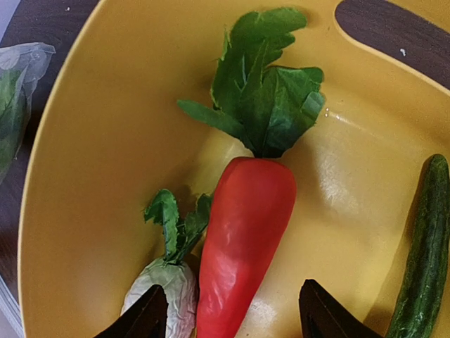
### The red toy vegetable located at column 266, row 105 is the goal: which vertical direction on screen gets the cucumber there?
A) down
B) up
B

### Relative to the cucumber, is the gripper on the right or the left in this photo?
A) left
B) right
A

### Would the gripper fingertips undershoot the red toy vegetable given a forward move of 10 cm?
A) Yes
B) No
B

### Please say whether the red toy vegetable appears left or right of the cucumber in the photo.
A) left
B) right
A

